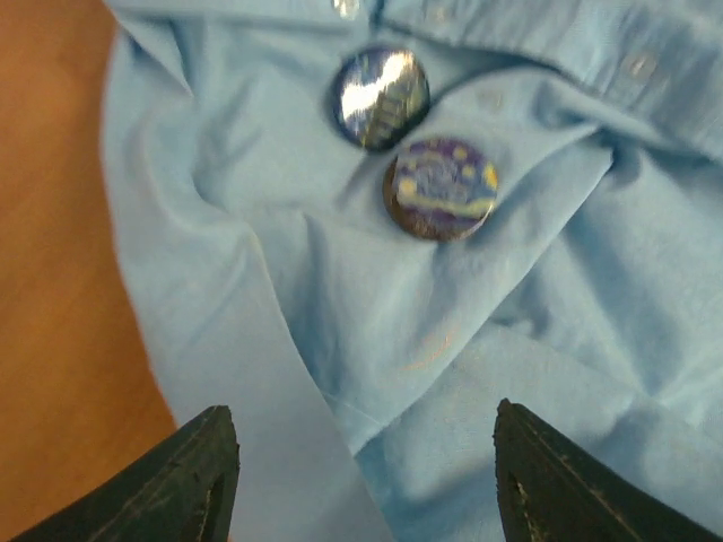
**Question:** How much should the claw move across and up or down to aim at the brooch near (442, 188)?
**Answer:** right: 0.030 meters and up: 0.030 meters

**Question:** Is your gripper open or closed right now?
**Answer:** Open

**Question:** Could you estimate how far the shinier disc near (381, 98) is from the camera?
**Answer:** 0.192 meters

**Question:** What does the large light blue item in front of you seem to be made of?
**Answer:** Soft fabric

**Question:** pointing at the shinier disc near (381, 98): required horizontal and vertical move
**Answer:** right: 0.007 meters and up: 0.060 meters

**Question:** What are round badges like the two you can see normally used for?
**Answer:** Pinning on clothes or bags as decoration

